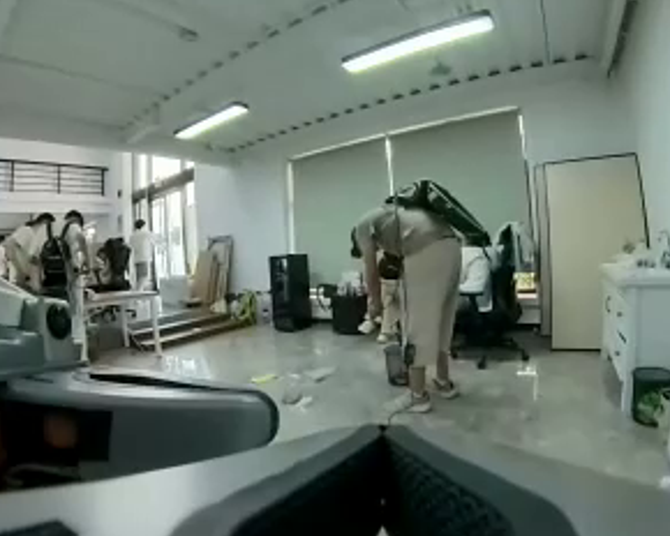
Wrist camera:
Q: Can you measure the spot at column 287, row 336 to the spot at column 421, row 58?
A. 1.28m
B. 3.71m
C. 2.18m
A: B.
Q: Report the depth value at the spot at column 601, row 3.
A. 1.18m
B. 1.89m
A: B.
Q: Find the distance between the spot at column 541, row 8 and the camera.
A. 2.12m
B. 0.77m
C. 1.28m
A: A.
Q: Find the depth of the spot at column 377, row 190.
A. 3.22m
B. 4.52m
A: B.
